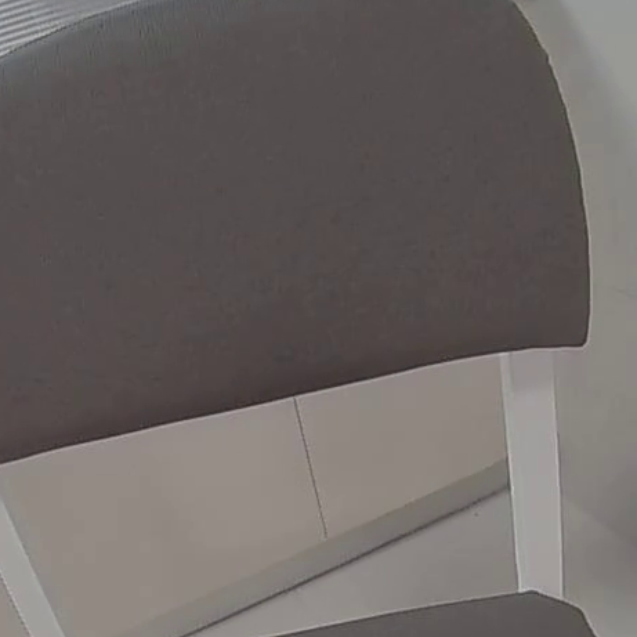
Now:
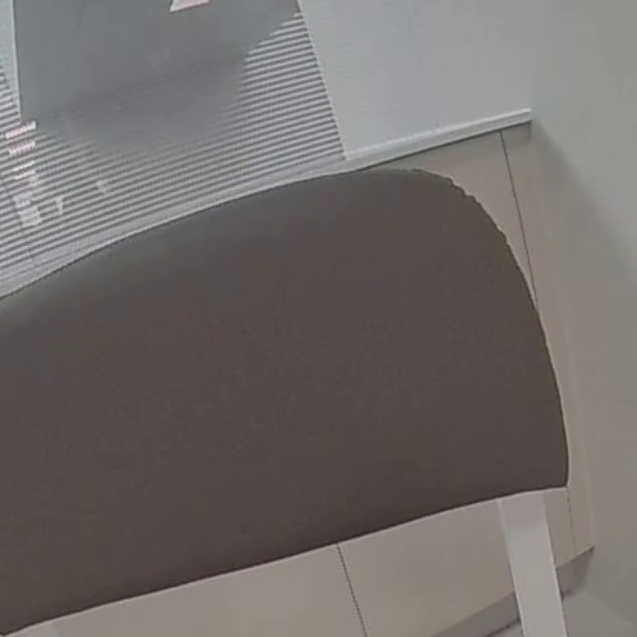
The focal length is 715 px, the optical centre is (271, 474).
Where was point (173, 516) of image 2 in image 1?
[135, 346]
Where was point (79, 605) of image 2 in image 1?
[19, 452]
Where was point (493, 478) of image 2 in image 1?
[505, 328]
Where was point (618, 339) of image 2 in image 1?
[609, 217]
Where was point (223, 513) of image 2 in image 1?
[194, 345]
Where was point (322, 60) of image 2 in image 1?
out of view
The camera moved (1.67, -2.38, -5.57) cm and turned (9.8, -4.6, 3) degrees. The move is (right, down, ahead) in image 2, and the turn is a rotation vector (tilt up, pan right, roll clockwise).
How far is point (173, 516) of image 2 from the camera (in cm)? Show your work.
Same point in image 1: (135, 346)
Lens distortion: small
Without the rotation = (135, 346) rotated by (-9.8, 4.6, -3) degrees = (192, 476)
Disparity in y = 476 - 516 = -40 px
Pixels from centre = 476 - 474 = 2 px
Depth = (focal length * move down - pixels from centre * move ahead) / disparity = (715 * (-2.38) - 2 * (-5.57)) / (-40) = (-1701.7 - (-11.14)) / (-40) = -1690.56 / (-40) = 42.3 cm
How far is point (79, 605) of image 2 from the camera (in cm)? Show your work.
Same point in image 1: (19, 452)
Lens distortion: too large to triangulate
Estimated depth: about 44.7 cm
